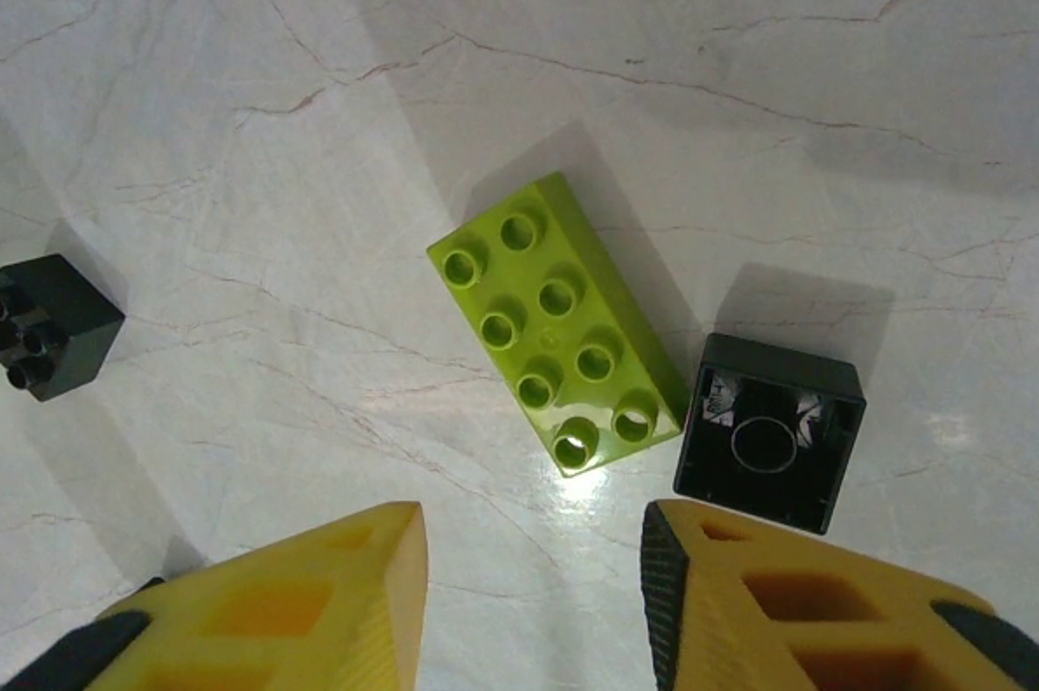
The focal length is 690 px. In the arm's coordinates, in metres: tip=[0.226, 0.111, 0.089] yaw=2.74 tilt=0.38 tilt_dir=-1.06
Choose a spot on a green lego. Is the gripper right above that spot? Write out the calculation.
Green lego: at (529, 276)
Where the gripper would land: (618, 379)
Gap right in the picture ≈ -0.020 m
Gap up in the picture ≈ 0.022 m
Picture right, in the arm's axes = (cos(yaw), sin(yaw)) = (cos(2.74), sin(2.74)) = (-0.920, 0.391)
Picture up, in the arm's axes = (-sin(yaw), cos(yaw)) = (-0.391, -0.920)
Move = gap right × picture right + gap up × picture up = -0.020 × (-0.920, 0.391) + 0.022 × (-0.391, -0.920) = (0.010, -0.028) m
Goal = tip + move = (0.226, 0.111) + (0.010, -0.028) = (0.236, 0.083) m
Distance to move = √(0.010² + (-0.028)²) = 0.030 m
Lined up (within 0.02 m)? 0.030 ≥ 0.02, so no
